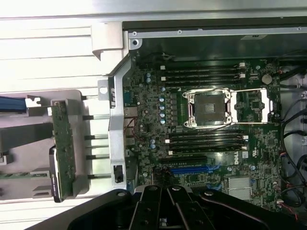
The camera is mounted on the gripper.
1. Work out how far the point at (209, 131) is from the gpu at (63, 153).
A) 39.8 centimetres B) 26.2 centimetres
B)
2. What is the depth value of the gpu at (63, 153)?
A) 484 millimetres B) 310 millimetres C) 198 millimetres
B)
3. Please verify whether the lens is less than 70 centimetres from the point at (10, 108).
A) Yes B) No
A)
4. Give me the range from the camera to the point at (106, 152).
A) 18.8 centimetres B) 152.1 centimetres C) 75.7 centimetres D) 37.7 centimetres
D)
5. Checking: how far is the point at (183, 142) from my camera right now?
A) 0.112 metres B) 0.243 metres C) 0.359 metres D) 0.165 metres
C)
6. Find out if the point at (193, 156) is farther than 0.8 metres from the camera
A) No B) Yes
A)
